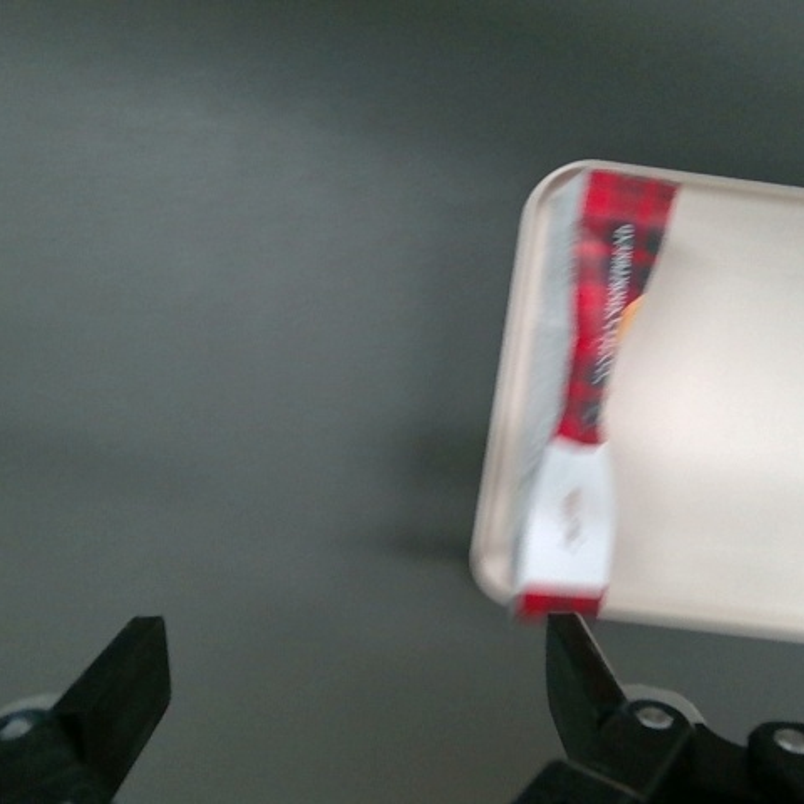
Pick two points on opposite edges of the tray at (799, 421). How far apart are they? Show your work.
True size ≈ 27.3 cm
Opposite edges: (697, 626), (757, 183)
Size in pixels = √((757 − 697)² + (626 − 183)²) = 447 px
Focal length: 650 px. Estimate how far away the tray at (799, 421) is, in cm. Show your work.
Depth = focal length × true size / size in pixels = 650 × 27.3 / 447 = 39.7 cm
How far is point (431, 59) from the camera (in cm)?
36.3
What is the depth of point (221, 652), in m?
0.42
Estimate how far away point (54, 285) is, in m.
0.39
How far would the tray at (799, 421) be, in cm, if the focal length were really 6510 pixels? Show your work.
Depth = focal length × true size / size in pixels = 6510 × 27.3 / 447 = 397.6 cm
